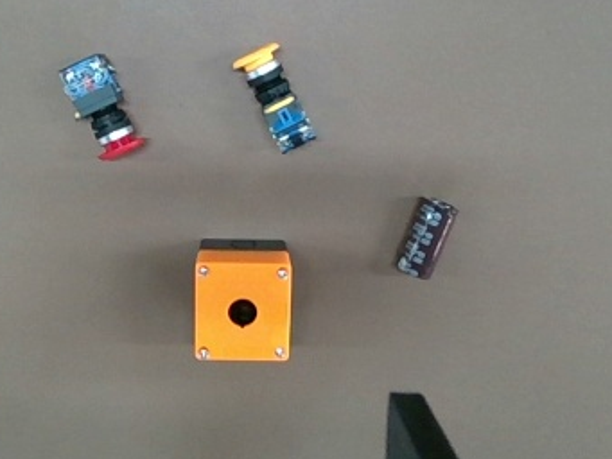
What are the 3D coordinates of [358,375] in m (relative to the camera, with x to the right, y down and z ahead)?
(0.043, 0.124, 0.621)

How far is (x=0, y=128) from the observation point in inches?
20.93

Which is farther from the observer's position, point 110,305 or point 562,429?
point 562,429

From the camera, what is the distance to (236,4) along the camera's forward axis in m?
0.52

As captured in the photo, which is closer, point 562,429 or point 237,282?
point 237,282

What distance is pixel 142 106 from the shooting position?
53.8 centimetres

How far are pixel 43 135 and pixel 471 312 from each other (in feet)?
1.26

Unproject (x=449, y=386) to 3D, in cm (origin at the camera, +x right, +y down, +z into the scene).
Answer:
(12.2, 13.4, 63.2)

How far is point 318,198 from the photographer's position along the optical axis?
573 millimetres

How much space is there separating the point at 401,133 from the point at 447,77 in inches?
2.24

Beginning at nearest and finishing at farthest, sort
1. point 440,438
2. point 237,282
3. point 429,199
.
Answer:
1. point 440,438
2. point 237,282
3. point 429,199

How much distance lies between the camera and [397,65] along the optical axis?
54.9 centimetres

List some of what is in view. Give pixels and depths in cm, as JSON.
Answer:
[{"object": "orange box", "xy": [244, 300], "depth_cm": 54.3}]

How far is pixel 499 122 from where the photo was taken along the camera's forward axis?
57.0cm

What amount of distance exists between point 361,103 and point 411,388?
253 mm

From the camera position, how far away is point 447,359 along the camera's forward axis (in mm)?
624

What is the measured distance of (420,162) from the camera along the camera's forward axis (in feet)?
1.88

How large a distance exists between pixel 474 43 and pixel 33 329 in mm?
433
